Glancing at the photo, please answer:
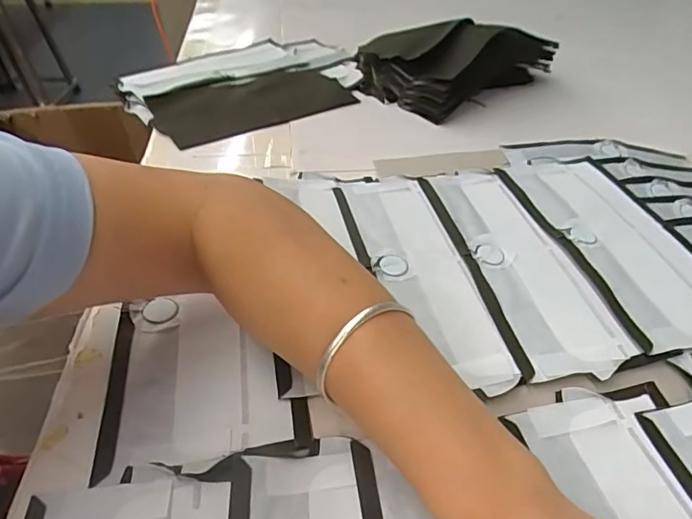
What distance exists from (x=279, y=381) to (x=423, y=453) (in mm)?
111

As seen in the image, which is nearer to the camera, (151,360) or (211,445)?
(211,445)

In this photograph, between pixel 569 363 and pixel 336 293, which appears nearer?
pixel 336 293

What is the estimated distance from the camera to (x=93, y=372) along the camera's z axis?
29.6 centimetres

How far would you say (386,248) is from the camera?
382 millimetres

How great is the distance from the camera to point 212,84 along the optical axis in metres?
0.619

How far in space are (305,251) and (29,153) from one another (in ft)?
0.421

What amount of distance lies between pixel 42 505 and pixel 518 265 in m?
0.324

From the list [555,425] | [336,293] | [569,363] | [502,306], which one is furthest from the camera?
[502,306]

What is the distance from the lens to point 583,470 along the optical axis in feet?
0.811

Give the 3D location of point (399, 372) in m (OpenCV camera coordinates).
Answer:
(0.025, 0.052, 0.220)

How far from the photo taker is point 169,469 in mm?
245

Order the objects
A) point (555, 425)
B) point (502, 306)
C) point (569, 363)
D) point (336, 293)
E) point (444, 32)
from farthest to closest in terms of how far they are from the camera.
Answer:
point (444, 32), point (502, 306), point (569, 363), point (555, 425), point (336, 293)

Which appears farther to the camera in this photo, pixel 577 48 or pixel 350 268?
pixel 577 48

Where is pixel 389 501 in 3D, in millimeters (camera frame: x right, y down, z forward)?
(22, 120, 233)

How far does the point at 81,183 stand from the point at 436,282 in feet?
0.743

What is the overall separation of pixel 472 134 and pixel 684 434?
43.6 cm

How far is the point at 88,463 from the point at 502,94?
0.621 m

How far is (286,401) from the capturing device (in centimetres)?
27.9

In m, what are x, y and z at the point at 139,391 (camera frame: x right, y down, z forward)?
(-0.117, 0.076, 0.285)

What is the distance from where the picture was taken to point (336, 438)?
0.260 meters

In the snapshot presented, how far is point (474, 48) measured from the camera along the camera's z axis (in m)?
0.581

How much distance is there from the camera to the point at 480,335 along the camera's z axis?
310 millimetres
